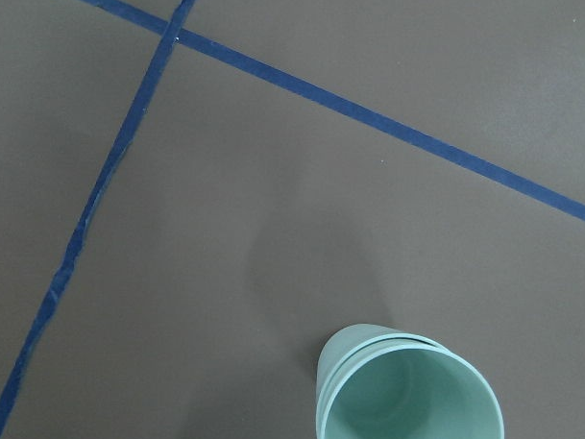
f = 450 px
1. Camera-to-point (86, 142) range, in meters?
0.280 m.
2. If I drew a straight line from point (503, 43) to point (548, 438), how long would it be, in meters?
0.261 m.
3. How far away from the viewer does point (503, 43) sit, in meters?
0.295 m.
